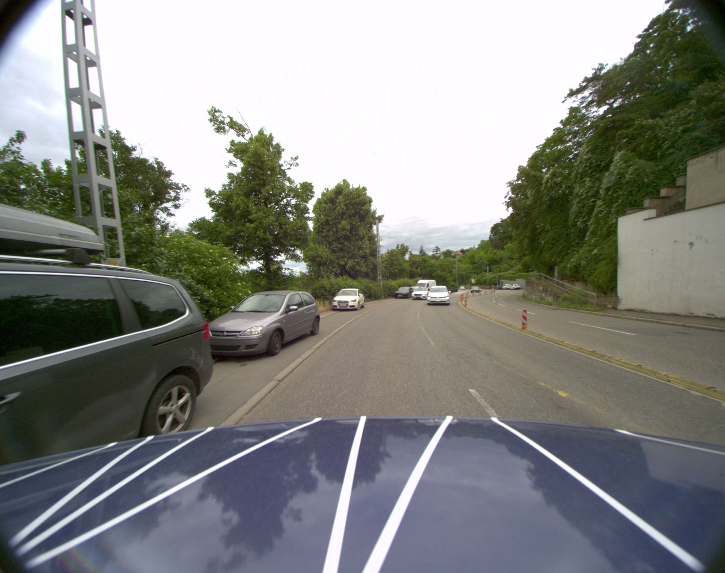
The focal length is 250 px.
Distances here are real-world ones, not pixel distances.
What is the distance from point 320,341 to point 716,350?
400 inches

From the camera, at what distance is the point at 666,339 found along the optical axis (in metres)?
7.75

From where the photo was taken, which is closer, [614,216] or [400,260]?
[614,216]

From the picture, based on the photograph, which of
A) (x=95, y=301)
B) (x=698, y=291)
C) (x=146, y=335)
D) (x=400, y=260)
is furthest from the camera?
(x=400, y=260)

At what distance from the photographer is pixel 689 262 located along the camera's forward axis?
34.8ft

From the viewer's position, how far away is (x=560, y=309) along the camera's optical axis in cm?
1762

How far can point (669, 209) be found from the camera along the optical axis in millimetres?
13874

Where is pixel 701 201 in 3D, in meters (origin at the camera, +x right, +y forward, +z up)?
(15.51, 11.68, 4.03)

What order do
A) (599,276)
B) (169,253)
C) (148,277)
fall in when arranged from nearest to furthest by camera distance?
(148,277)
(169,253)
(599,276)

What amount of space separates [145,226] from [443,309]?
626 inches

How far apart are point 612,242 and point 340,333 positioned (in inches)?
643

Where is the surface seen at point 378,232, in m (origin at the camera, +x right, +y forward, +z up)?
(1.73, 31.06, 6.94)

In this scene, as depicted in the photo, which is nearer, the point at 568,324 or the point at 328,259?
the point at 568,324

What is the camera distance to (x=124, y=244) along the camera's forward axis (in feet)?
15.4

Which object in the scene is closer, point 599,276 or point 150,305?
point 150,305

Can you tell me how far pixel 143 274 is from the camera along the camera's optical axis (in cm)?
487

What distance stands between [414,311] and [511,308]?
7.34 meters

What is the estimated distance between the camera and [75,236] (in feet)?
12.4

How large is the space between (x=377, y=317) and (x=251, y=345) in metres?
9.26

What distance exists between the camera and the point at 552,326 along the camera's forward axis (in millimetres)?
10294

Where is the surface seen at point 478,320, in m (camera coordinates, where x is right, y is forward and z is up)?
(5.42, 12.02, -1.45)

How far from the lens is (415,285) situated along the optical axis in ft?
135

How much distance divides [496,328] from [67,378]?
10.9 m
